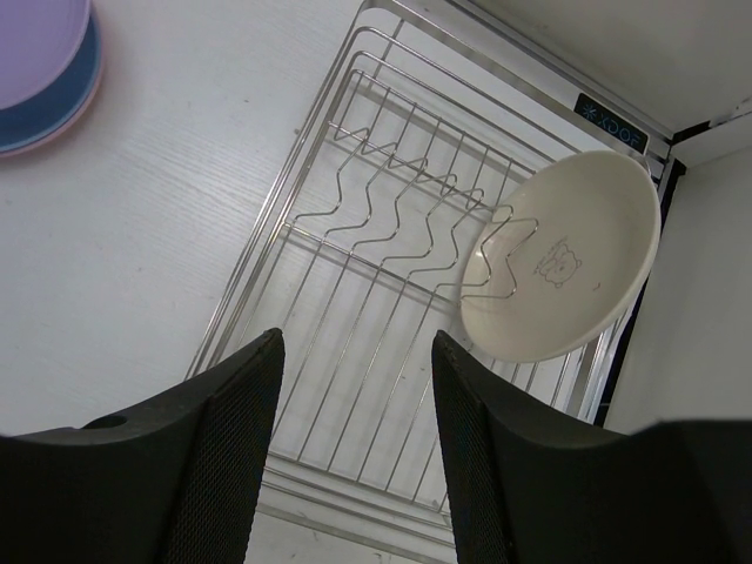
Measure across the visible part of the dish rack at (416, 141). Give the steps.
Physical size: about 52.3 cm
Opposite edges: (291, 520), (510, 73)
Size in the image = sqrt((510 - 291)^2 + (520 - 73)^2) = 498 px
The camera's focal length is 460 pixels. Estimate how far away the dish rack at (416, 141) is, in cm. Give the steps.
Depth = focal length * physical size / size in the image = 460 * 52.3 / 498 = 48.3 cm
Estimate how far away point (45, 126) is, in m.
0.366
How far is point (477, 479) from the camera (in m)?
0.082
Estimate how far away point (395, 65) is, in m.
0.480
